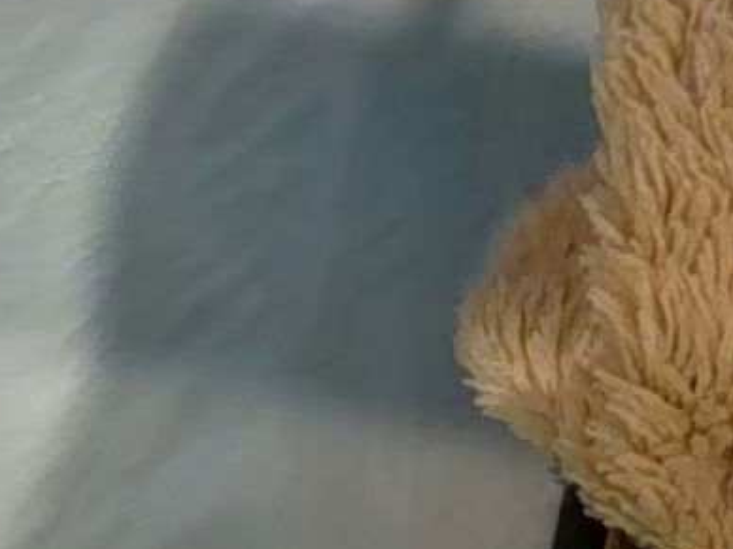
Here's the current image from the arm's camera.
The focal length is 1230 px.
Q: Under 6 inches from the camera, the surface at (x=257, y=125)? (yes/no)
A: No.
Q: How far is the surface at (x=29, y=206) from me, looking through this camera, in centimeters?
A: ~20.3 centimeters.
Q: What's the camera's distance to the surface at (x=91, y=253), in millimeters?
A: ~200 millimeters.
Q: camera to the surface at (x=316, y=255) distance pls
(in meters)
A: ~0.189 meters.
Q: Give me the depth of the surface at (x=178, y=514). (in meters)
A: ~0.191 meters.
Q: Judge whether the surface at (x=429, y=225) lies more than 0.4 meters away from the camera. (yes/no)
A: No.
